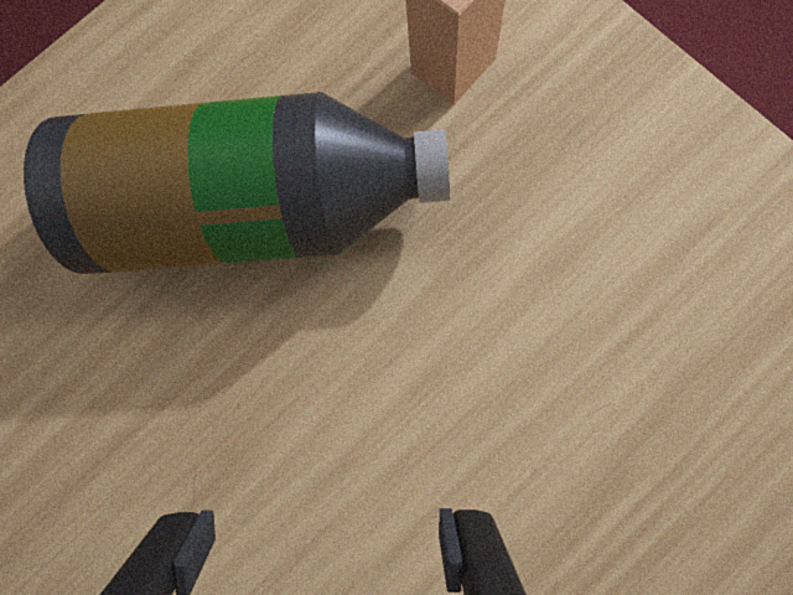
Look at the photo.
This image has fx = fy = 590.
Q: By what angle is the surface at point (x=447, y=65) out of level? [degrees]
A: 90°
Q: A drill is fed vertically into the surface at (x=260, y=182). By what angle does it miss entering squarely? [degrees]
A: 24°
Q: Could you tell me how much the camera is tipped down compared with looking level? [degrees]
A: 78°
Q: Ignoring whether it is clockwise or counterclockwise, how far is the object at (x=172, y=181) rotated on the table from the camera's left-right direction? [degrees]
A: 3°
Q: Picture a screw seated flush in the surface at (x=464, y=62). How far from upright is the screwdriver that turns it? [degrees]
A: 90°
